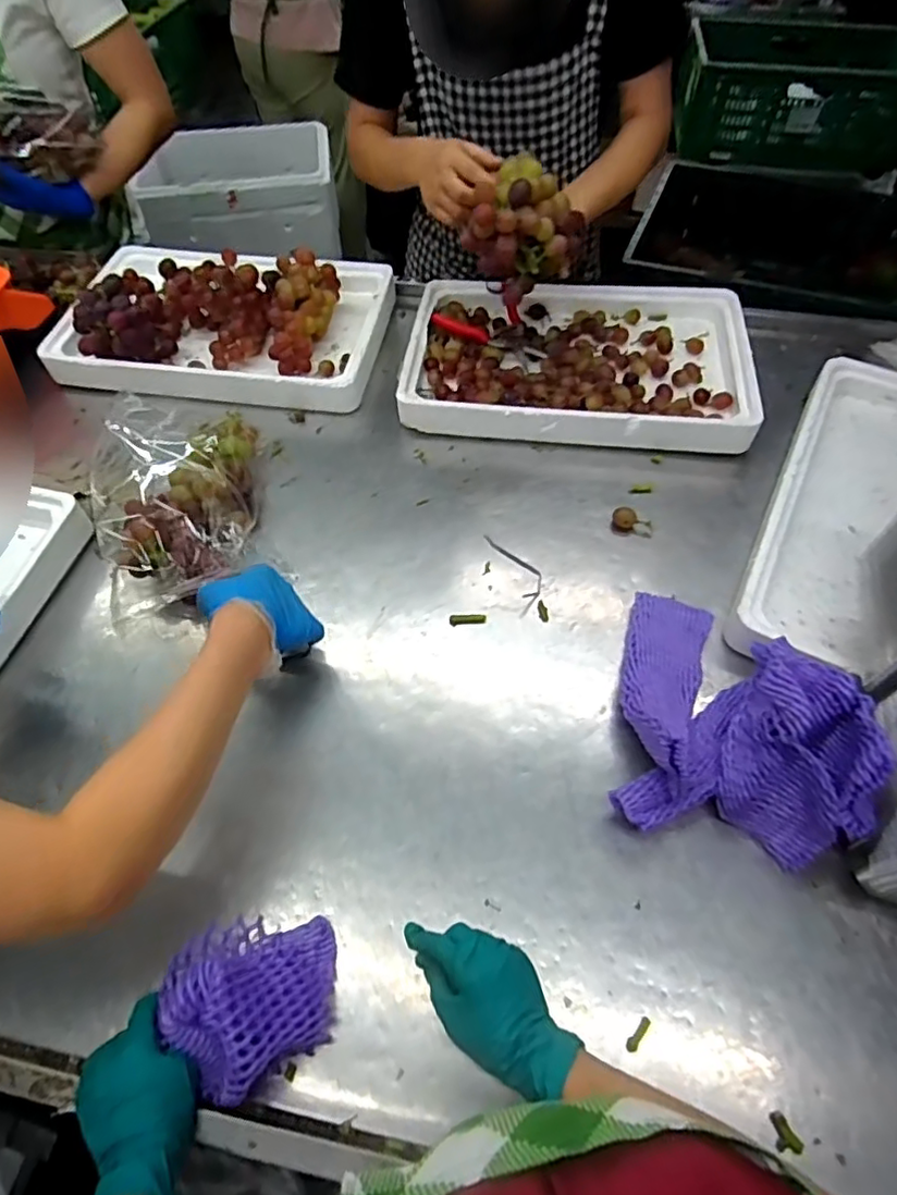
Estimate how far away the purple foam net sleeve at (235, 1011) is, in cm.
48.2
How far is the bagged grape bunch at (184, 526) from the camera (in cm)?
74.8
